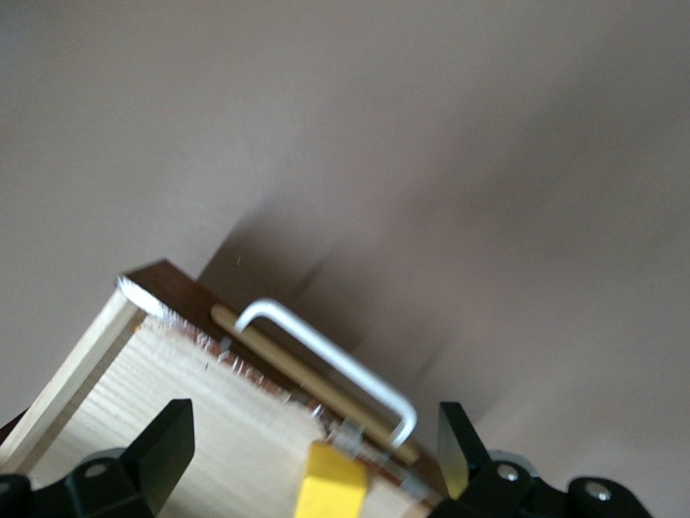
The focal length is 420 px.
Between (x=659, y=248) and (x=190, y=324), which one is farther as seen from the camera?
(x=659, y=248)

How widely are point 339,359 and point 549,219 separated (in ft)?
0.90

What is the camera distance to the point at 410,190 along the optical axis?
430mm

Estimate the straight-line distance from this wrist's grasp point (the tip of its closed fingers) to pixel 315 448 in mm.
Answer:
237

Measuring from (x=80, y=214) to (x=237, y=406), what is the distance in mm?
270

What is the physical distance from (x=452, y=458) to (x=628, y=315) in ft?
1.41

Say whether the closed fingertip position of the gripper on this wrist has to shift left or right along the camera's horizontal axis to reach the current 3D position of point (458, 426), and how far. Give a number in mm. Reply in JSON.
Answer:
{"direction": "right", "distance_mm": 45}

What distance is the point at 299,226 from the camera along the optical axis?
1.446ft

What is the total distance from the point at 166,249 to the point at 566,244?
1.403ft

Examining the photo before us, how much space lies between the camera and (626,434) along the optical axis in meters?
0.49

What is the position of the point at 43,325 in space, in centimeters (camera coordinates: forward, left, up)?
(47.2, 34.7, -7.4)

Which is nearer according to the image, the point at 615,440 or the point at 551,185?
the point at 551,185

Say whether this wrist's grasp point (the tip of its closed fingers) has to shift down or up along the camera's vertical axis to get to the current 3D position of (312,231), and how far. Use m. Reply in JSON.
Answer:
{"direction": "up", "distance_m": 0.091}

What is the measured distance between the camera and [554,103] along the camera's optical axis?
0.41m

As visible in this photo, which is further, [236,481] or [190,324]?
[236,481]

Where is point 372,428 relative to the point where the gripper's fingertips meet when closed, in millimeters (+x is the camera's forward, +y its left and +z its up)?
(154, -30, -69)

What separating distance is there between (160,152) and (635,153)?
1.587 feet

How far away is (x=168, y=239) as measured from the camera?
44.6cm

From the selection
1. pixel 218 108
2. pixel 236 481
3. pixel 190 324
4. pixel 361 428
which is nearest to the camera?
pixel 190 324

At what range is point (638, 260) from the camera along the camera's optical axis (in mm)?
443

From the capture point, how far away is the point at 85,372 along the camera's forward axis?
13.28 inches

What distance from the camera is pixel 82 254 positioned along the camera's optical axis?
17.79 inches

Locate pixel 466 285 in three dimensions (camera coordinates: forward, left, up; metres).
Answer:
(0.452, -0.128, -0.027)

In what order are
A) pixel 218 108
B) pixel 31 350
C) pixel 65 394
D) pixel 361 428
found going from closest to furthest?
pixel 361 428 → pixel 65 394 → pixel 218 108 → pixel 31 350

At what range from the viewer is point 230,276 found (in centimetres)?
45.4

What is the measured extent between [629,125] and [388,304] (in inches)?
11.89

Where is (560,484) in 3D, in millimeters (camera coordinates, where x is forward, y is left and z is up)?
(506, -260, -274)
